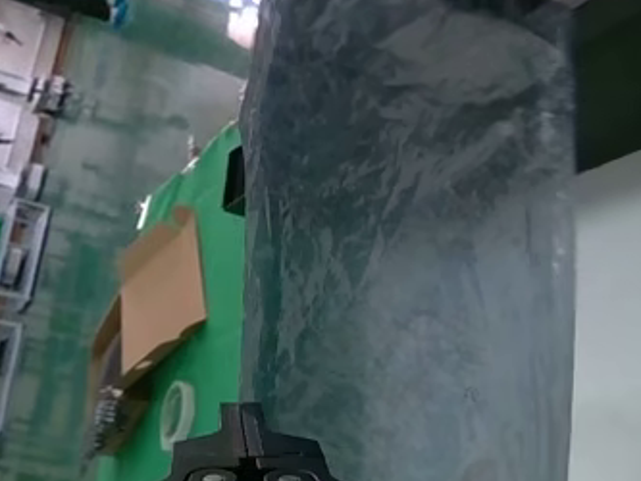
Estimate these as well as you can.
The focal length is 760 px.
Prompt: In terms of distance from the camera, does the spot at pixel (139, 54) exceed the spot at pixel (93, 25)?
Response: no

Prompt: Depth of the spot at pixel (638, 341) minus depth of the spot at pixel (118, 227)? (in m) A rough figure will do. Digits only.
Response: -4.2

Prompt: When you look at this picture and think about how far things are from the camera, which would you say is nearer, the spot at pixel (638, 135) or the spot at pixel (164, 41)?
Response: spot at pixel (638, 135)

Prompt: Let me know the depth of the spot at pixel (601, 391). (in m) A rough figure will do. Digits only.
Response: 0.5

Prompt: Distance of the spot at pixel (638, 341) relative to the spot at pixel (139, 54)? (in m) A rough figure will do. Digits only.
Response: 5.4

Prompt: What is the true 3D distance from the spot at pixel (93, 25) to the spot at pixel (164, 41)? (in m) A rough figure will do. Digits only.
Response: 2.9

